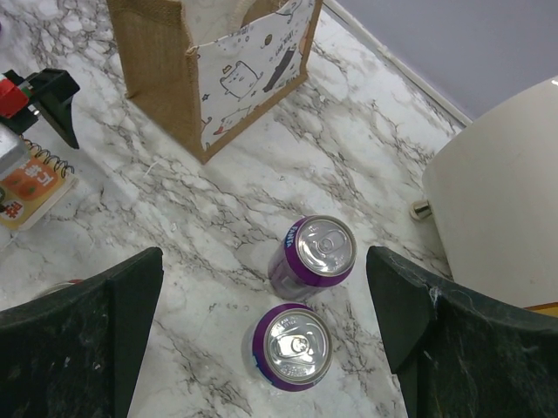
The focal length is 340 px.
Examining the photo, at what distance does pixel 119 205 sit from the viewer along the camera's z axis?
383 mm

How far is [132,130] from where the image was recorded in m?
0.422

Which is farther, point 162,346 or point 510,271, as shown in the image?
point 162,346

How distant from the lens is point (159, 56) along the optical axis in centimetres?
35.7

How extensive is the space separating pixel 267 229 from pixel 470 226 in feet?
0.700

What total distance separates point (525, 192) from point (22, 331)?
320 millimetres

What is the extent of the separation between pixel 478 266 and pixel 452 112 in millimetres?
326

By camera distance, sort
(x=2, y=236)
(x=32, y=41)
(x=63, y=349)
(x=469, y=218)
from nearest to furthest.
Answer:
1. (x=63, y=349)
2. (x=469, y=218)
3. (x=2, y=236)
4. (x=32, y=41)

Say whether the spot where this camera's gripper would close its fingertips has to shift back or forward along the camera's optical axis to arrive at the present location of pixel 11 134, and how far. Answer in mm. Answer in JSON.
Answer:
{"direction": "forward", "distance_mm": 55}

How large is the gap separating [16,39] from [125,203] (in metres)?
0.275

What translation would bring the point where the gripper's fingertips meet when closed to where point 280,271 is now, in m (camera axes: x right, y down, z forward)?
(0.006, 0.039, 0.177)

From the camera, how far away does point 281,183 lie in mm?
435

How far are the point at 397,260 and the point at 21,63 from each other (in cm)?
52.0

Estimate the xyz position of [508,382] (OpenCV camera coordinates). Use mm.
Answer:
(41, 31, 62)

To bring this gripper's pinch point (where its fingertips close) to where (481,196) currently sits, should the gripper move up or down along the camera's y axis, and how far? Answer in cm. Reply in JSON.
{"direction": "up", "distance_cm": 3.1}

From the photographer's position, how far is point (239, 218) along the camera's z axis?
406mm

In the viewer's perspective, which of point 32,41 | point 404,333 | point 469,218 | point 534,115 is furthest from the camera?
point 32,41

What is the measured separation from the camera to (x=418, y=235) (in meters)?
0.447

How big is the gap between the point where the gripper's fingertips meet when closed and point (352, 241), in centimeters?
16.3

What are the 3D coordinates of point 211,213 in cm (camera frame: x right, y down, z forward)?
(-8.1, 0.4, 40.1)

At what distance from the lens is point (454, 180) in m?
0.337

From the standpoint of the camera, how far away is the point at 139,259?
125 millimetres

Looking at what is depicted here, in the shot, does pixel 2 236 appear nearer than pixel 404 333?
No

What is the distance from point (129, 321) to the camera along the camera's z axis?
4.46 inches

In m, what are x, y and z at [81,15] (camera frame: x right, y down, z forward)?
(-0.278, -0.273, 0.474)

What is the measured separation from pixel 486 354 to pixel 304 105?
0.461 metres

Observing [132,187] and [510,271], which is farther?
[132,187]
